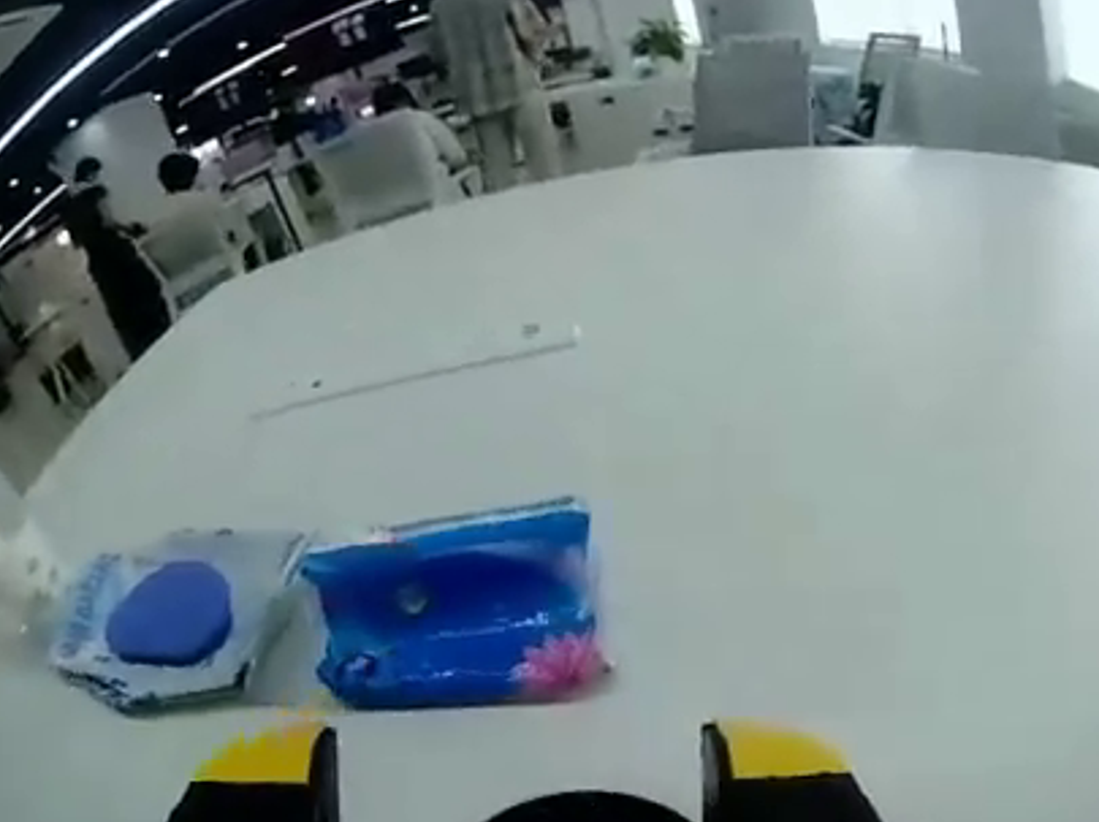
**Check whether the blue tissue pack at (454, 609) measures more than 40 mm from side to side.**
yes

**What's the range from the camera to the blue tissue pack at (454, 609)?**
23.9 cm

